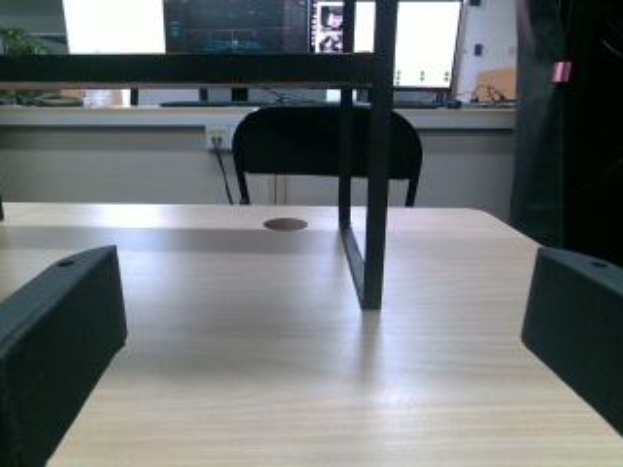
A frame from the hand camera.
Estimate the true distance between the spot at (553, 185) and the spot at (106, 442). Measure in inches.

Estimated: 52.2 inches.

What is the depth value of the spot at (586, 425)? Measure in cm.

25.0 centimeters from the camera.

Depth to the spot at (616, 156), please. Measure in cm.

Around 124.7 centimeters.

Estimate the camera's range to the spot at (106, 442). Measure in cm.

Maybe 21.9 centimeters.

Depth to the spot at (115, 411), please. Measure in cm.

I'd say 24.2 centimeters.

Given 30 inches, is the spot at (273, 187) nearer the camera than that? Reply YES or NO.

NO

